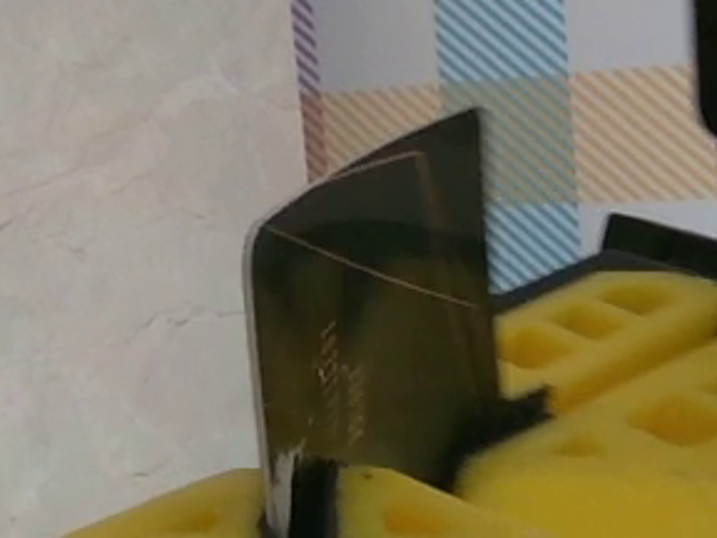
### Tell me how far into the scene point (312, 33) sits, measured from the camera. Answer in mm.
693 millimeters

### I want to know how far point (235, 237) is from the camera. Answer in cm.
53.9 centimeters

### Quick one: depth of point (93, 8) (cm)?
40.8 centimeters

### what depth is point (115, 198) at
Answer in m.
0.425 meters

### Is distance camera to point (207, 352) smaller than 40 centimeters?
no

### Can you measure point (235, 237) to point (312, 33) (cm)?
21.9 centimeters

